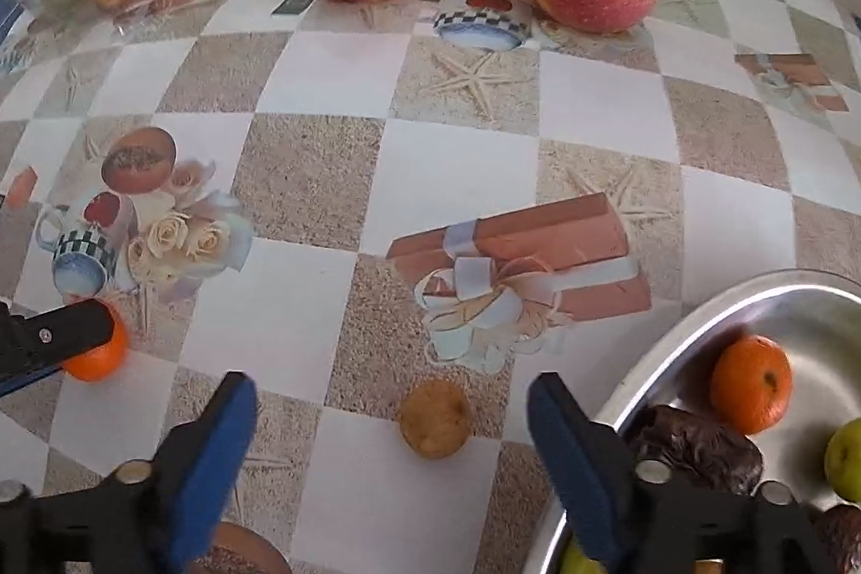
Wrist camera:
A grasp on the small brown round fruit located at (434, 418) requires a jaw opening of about 2.4 centimetres.
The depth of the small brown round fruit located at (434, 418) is 13.5 centimetres.
